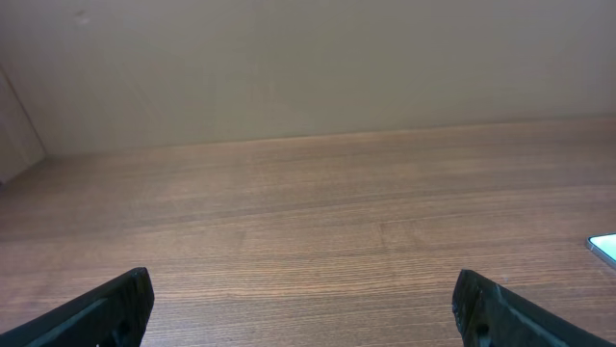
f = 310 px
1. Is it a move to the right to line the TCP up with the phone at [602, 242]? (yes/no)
Yes
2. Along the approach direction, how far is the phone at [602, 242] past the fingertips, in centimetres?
18.0
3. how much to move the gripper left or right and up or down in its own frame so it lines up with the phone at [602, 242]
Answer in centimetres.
right by 29.6 / down by 12.7
